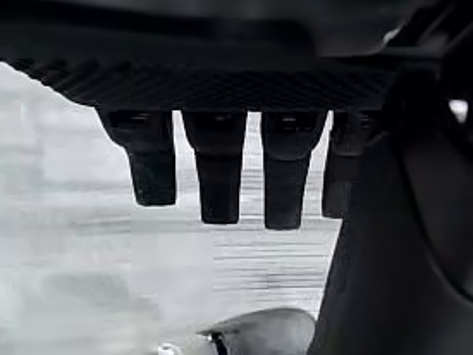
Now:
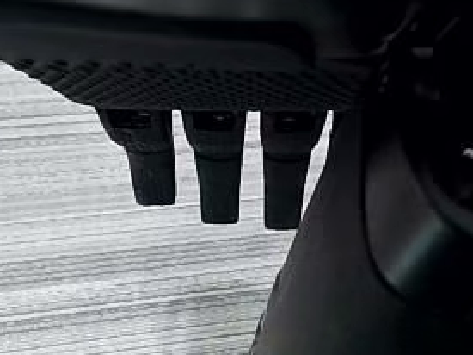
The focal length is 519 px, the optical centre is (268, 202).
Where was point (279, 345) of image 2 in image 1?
on the gripper
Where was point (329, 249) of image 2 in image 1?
on the gripper
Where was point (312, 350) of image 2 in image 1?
on the gripper
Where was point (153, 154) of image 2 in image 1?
on the gripper
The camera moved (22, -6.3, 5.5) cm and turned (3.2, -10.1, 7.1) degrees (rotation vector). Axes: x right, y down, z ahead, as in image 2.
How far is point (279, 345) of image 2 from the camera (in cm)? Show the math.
Same point in image 1: it moves with the camera, so can't triangulate
Estimated depth ≈ 7.8 cm
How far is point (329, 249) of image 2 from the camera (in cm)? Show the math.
Same point in image 1: it moves with the camera, so can't triangulate
Estimated depth ≈ 6.5 cm
